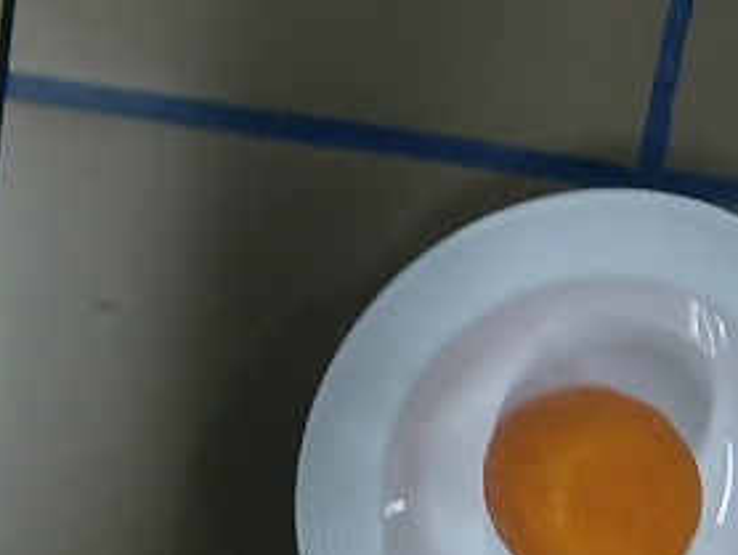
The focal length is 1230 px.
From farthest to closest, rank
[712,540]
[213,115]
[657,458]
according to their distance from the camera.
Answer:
[712,540] → [213,115] → [657,458]

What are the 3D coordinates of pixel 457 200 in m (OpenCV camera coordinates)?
(0.033, -0.029, 0.460)

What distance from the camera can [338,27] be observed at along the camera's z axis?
1.452 feet

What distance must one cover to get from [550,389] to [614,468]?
2.65 inches

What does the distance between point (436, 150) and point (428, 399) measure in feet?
0.301

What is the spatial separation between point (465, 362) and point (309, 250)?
71 millimetres

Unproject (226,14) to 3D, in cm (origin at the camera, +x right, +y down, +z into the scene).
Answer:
(-5.1, -9.4, 43.6)

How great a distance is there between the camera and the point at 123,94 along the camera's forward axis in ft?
1.433

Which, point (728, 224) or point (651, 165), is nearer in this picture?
point (728, 224)

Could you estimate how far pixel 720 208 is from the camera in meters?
0.438

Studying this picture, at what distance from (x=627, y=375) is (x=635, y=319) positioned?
26mm

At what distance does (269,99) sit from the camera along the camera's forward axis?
0.444 metres

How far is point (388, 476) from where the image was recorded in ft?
1.485

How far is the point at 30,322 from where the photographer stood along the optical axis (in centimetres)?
44.7

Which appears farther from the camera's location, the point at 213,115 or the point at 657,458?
the point at 213,115

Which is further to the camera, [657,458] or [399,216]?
[399,216]

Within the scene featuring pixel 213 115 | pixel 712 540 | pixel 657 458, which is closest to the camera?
pixel 657 458

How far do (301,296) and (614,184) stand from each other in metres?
0.125

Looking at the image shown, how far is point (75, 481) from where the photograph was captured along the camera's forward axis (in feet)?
1.511

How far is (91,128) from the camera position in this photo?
0.438 meters

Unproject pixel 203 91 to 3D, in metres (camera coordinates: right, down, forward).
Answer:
(-0.060, -0.067, 0.440)

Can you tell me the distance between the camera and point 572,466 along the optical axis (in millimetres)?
410

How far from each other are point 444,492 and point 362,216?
0.111m
